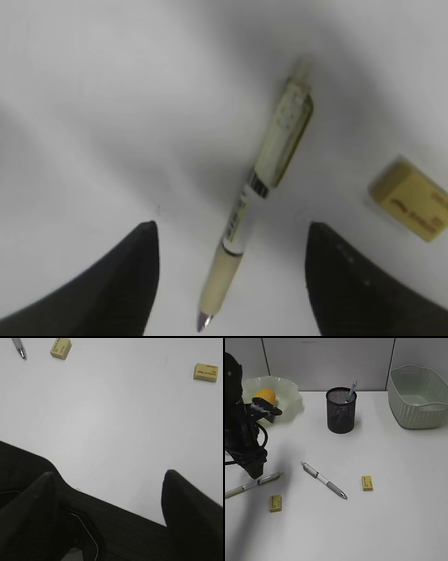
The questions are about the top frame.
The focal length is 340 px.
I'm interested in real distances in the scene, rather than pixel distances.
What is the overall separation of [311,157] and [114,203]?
0.319 feet

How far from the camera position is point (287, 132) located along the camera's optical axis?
0.484ft

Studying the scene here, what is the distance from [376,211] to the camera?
16.9 centimetres

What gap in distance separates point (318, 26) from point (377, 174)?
0.073 meters

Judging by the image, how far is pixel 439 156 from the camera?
159 millimetres

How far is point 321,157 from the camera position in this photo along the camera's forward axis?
0.524 ft

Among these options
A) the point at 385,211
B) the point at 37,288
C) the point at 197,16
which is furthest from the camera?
the point at 37,288

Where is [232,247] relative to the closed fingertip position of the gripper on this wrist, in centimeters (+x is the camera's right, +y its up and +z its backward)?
(0.1, -1.0, -4.7)

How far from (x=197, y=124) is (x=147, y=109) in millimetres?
23

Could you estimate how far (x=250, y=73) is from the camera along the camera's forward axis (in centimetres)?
14.6

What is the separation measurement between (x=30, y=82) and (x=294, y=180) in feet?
0.410

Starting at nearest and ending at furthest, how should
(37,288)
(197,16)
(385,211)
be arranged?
(197,16) < (385,211) < (37,288)

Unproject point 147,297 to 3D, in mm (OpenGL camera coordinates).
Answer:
(-23, -44, -107)

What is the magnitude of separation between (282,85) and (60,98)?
0.096 meters

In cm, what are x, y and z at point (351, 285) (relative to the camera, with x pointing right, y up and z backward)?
(3.0, -3.1, -8.2)

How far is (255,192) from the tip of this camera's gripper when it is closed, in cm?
4.4

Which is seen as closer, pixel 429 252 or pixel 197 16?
pixel 197 16

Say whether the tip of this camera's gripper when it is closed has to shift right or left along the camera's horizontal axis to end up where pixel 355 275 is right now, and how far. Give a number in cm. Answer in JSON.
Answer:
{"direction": "right", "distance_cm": 2.9}

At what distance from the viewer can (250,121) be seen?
154mm

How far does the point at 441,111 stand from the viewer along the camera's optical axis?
15.2cm

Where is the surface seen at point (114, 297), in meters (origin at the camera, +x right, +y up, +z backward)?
(-0.025, -0.033, -0.079)

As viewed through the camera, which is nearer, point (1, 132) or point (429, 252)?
point (1, 132)

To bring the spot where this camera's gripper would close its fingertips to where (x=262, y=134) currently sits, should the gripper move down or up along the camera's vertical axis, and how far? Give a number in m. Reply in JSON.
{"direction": "up", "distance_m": 0.044}

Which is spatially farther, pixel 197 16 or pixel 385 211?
pixel 385 211

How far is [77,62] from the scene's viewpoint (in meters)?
0.145

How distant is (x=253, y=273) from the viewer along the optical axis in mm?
183

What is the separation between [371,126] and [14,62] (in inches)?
6.13
